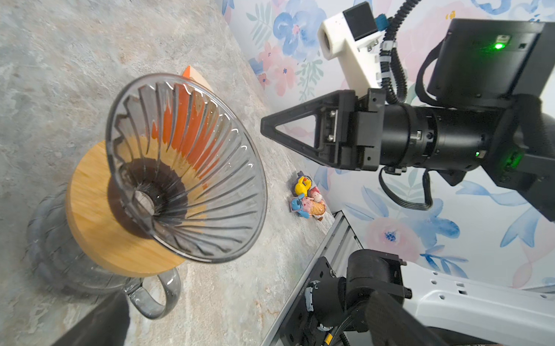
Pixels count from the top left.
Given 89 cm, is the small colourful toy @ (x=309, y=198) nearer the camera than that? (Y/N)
Y.
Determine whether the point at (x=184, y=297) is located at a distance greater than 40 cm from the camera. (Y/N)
N.
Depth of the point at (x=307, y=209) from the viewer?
Roughly 52.3 cm.
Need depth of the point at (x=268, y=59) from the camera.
Roughly 70.9 cm.
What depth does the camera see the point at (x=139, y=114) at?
Roughly 13.6 cm.
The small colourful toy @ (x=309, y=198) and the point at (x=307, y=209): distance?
Roughly 2.2 cm.
